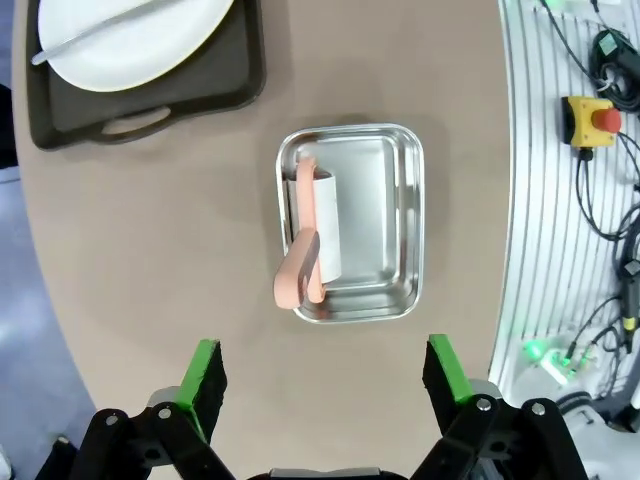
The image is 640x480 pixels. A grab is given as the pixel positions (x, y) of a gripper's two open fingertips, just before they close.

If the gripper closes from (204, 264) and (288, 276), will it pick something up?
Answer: No

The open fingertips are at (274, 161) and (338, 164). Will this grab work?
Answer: No

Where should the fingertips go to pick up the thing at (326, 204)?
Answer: [[244, 283], [342, 285]]

